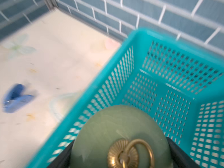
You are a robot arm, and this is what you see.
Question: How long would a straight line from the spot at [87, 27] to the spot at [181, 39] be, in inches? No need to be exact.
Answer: Just about 14 inches.

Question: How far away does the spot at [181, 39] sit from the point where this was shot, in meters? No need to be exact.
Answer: The spot at [181, 39] sits about 0.26 meters away.

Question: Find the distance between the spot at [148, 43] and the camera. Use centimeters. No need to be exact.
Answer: Looks like 24 centimeters.

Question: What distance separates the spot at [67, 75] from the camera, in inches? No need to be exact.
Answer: It's about 12 inches away.

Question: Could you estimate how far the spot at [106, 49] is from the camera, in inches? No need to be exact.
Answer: It's 14 inches away.

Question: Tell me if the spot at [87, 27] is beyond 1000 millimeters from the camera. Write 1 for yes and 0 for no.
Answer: 0

